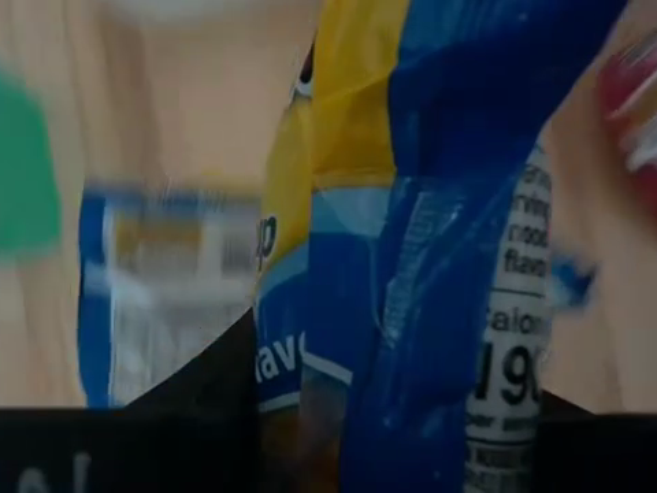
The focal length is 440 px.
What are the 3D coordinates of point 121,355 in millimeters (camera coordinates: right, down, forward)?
(-90, 47, 185)

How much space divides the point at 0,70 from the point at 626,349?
1.427 ft

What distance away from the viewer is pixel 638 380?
0.903 ft

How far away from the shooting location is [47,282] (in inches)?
11.09

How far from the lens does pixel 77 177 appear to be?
0.28 meters

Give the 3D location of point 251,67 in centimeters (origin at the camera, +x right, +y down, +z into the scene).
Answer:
(-4.9, -11.2, 27.4)

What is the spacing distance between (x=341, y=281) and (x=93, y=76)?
0.29 m

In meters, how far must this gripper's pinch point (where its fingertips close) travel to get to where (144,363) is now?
0.12

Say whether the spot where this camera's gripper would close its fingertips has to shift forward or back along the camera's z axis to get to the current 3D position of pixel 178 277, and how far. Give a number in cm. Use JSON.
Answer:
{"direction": "forward", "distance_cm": 8.5}

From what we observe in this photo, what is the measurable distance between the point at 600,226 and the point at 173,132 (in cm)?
26.6

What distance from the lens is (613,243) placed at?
0.898ft

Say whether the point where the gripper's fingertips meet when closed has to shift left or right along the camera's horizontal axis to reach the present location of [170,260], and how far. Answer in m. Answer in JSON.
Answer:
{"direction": "left", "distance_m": 0.072}

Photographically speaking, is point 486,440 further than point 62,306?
No

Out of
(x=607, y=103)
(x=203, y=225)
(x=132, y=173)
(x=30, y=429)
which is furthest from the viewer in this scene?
(x=132, y=173)

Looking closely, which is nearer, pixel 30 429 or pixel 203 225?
pixel 30 429

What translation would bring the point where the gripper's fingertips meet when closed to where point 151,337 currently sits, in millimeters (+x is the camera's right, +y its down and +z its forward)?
(-79, 20, 79)

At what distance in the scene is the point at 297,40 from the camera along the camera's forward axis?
273 millimetres

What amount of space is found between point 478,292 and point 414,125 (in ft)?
0.07

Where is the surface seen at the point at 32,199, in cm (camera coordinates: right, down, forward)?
(-19.7, -3.2, 27.8)

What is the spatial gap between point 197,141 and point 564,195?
22.5 cm

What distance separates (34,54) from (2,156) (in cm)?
7.2

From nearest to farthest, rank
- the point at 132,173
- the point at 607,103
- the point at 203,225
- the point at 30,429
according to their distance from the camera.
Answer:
the point at 30,429
the point at 203,225
the point at 607,103
the point at 132,173

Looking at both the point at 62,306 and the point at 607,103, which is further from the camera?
the point at 62,306

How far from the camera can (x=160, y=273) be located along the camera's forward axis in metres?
0.19

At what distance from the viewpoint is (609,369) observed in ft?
0.90

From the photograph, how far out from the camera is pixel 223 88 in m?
0.28

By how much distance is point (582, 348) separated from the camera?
275 mm
